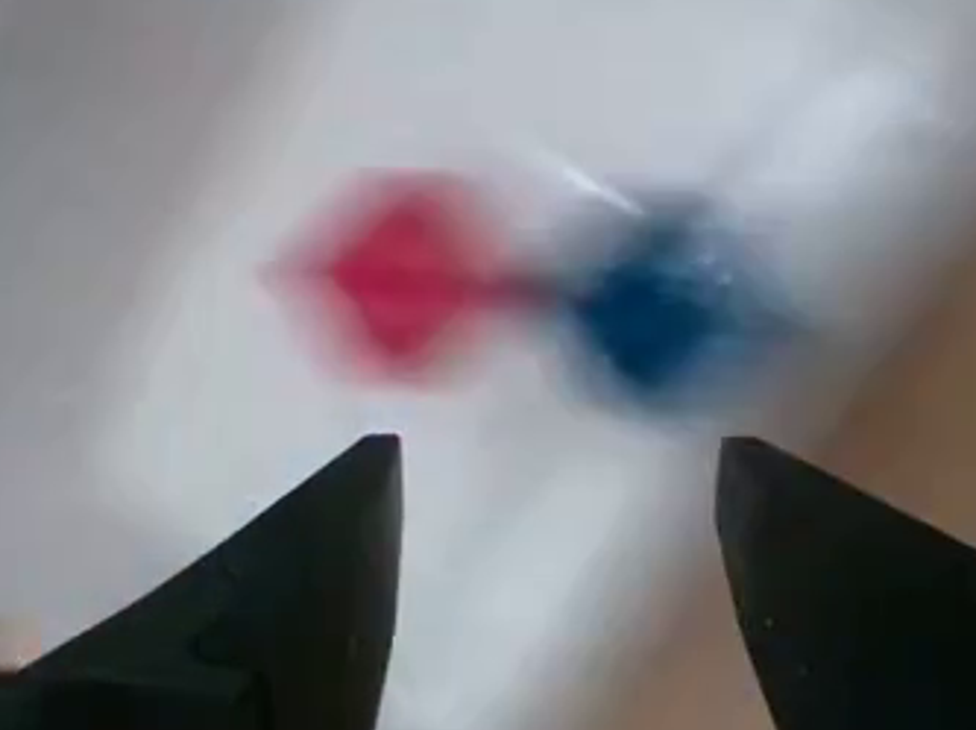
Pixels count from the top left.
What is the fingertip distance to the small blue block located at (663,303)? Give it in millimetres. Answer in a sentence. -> Measured from the fingertips, the small blue block located at (663,303) is 92 millimetres away.
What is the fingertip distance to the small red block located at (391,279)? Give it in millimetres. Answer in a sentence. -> Measured from the fingertips, the small red block located at (391,279) is 111 millimetres away.
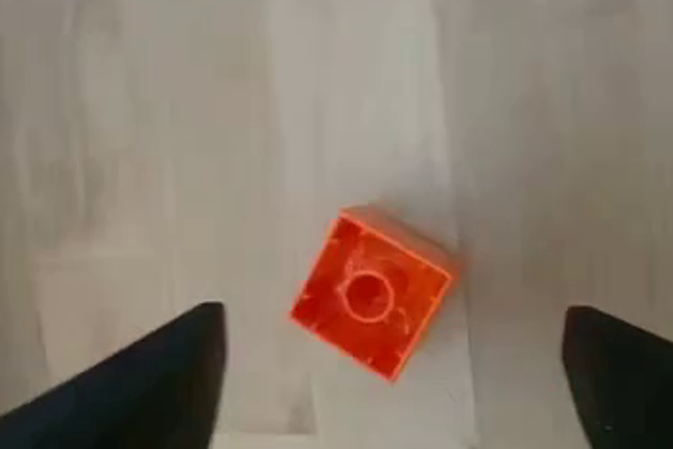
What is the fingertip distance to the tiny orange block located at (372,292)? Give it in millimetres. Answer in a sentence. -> Measured from the fingertips, the tiny orange block located at (372,292) is 42 millimetres away.
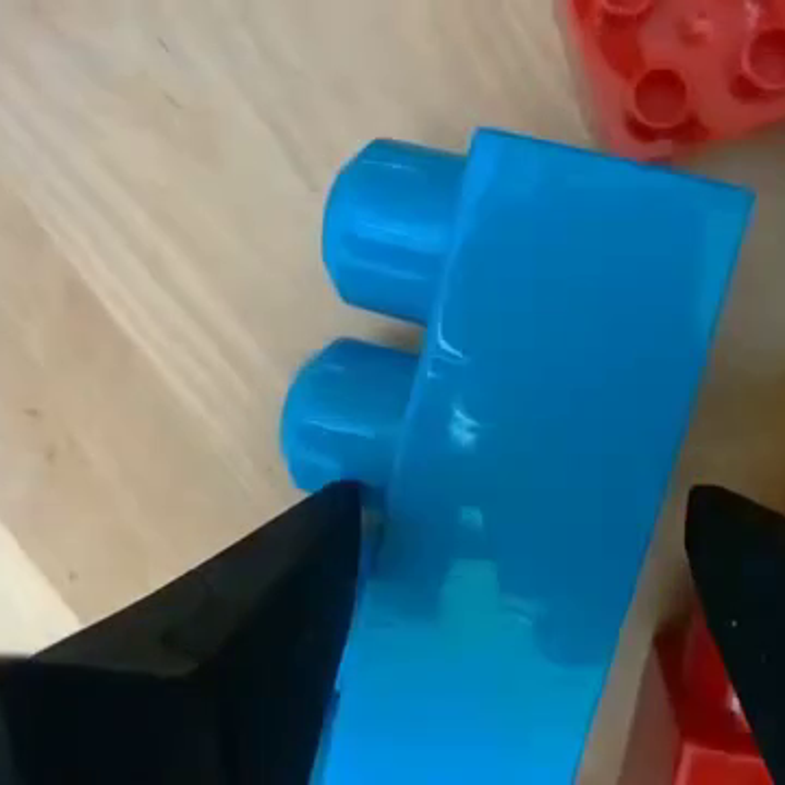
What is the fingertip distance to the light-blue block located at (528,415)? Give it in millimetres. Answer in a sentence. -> Measured from the fingertips, the light-blue block located at (528,415) is 20 millimetres away.
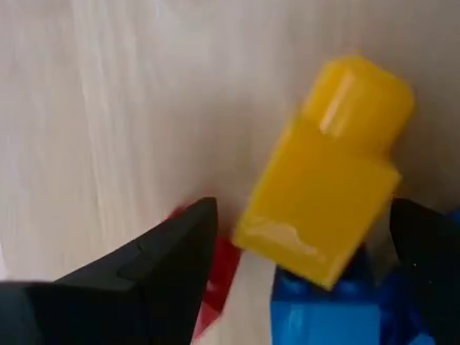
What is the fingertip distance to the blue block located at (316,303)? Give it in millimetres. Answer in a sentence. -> Measured from the fingertips, the blue block located at (316,303) is 26 millimetres away.
